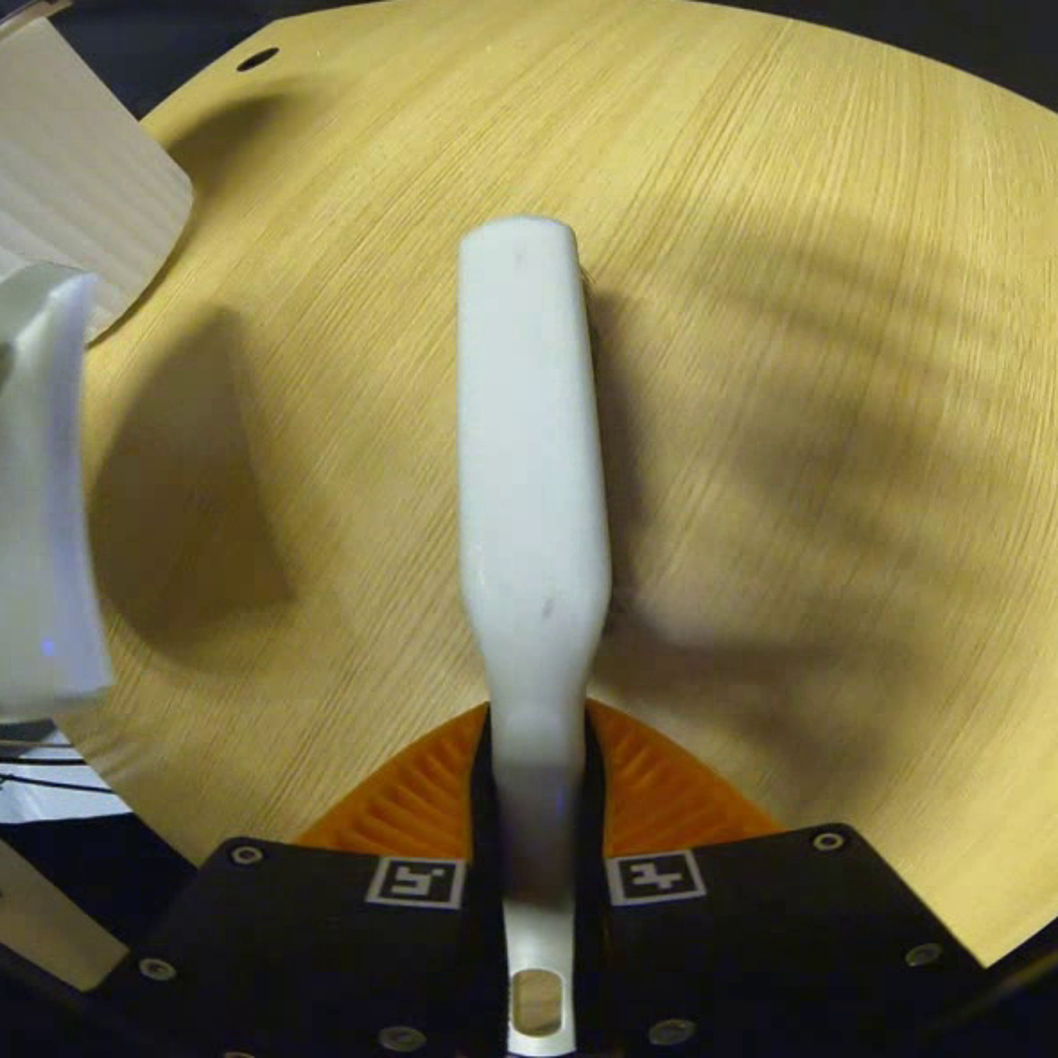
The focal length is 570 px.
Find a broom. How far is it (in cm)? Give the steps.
Location: (531, 442)
Edge pixels: (472, 638), (602, 634)
Size in the image = sqrt((602 - 472)^2 + (638 - 634)^2) = 130 px
Actual size ≈ 2.5 cm
Distance = focal length * actual size / size in the image = 570 * 2.5 / 130 = 11.0 cm
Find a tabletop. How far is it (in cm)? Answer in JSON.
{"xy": [890, 424], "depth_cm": 16.6}
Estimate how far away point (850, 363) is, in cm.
17.6
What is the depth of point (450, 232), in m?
0.23
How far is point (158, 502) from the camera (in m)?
0.23
